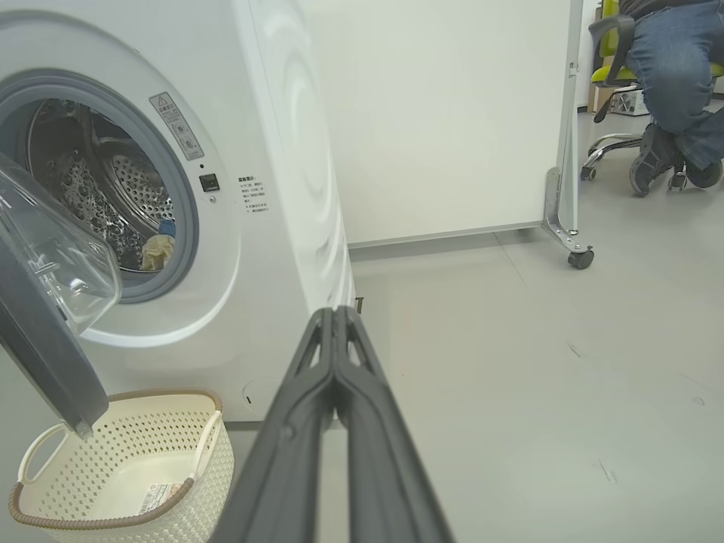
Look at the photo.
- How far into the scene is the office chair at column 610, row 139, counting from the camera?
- The range from the camera to the office chair at column 610, row 139 is 165.9 cm.
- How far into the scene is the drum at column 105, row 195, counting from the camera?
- The range from the camera to the drum at column 105, row 195 is 71.4 cm.
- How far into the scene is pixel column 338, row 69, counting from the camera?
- The range from the camera to pixel column 338, row 69 is 93.3 cm.
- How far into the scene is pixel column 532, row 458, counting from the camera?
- The range from the camera to pixel column 532, row 458 is 57.0 cm.
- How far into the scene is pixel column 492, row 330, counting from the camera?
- The range from the camera to pixel column 492, row 330 is 83.7 cm.
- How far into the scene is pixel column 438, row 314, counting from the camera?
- The range from the camera to pixel column 438, row 314 is 91.8 cm.
